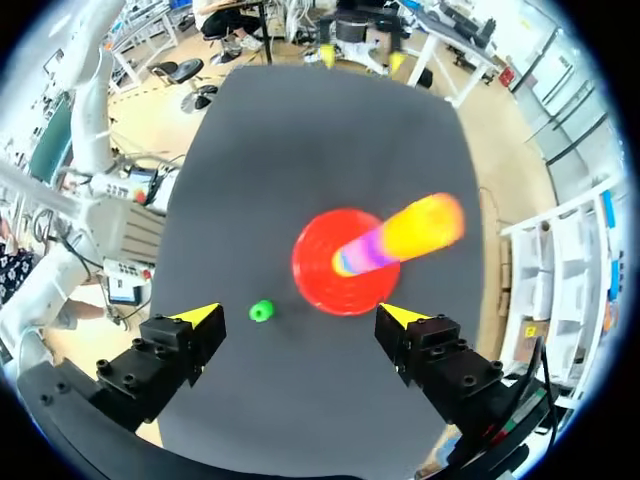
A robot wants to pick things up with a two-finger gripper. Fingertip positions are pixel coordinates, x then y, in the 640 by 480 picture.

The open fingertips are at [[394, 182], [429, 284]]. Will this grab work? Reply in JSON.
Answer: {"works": true}

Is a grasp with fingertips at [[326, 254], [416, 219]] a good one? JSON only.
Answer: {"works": false, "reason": "finger_hits_object"}

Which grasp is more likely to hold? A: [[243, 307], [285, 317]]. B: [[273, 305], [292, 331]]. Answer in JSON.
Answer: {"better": "A", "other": "finger_hits_object"}

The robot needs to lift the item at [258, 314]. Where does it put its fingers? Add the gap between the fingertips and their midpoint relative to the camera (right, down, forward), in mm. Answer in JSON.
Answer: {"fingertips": [[256, 296], [272, 322]], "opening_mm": 47, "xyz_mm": [-66, 114, 299]}

